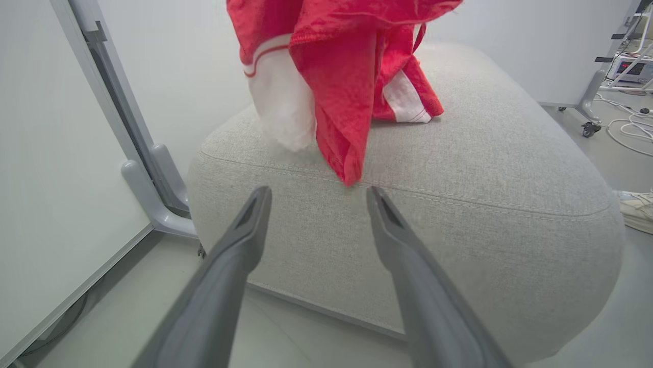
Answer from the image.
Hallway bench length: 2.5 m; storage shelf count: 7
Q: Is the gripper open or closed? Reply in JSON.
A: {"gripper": "open"}
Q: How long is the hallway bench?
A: The hallway bench is 2.5 m long.
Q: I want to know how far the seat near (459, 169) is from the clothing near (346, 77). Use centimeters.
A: 15.4 centimeters
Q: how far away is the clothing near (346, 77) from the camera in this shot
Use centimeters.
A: 20.0 centimeters
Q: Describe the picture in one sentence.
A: Two gripper fingers point toward a large light grey upholstered surface with red and white fabric on it, in a room with white panels and a pale floor.
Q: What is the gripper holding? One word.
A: Nothing
